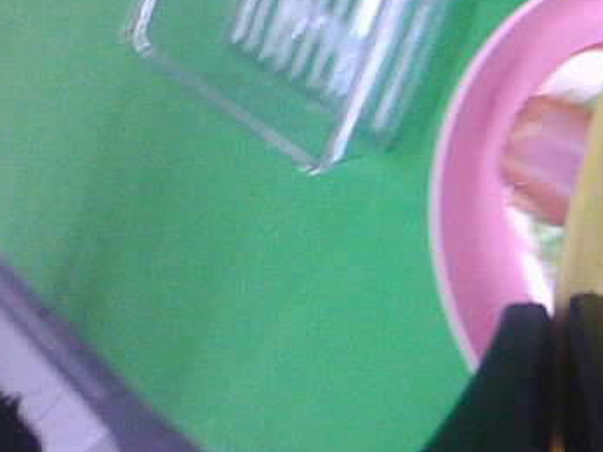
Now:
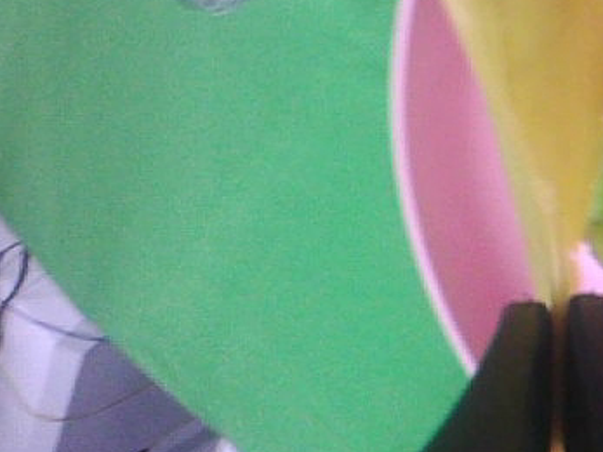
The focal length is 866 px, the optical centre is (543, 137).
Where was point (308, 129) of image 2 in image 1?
[353, 254]
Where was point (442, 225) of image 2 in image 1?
[457, 305]
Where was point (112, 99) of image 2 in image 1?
[193, 240]
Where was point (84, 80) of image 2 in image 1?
[170, 226]
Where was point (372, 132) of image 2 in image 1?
[402, 254]
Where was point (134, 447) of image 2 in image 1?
out of view
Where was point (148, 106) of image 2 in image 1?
[224, 243]
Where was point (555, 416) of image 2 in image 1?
on the gripper
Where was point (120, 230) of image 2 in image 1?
[188, 339]
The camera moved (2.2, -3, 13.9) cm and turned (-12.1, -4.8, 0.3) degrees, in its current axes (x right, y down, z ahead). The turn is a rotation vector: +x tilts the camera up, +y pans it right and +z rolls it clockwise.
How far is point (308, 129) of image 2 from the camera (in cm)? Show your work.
Same point in image 1: (353, 254)
Lens distortion: small
Without the rotation = (353, 254) rotated by (12.1, 4.8, -0.3) degrees = (429, 71)
Disparity in x = 429 - 308 = 121 px
Pixels from centre = 429 - 543 = -114 px
Depth = (focal length * move right - pixels from centre * move ahead) / disparity = (866 * 2.2 - (-114) * 13.9) / 121 = (1905.2 - (-1584.6)) / 121 = 3489.8 / 121 = 28.8 cm
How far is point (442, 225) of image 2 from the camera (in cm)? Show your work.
Same point in image 1: (457, 305)
Lens distortion: small
Without the rotation = (457, 305) rotated by (12.1, 4.8, -0.3) degrees = (531, 120)
Disparity in y = 120 - 225 = -105 px
Pixels from centre = 120 - 137 = -17 px
Depth = (focal length * move down - pixels from centre * move ahead) / disparity = (866 * (-3) - (-17) * 13.9) / (-105) = (-2598 - (-236.3)) / (-105) = -2361.7 / (-105) = 22.5 cm
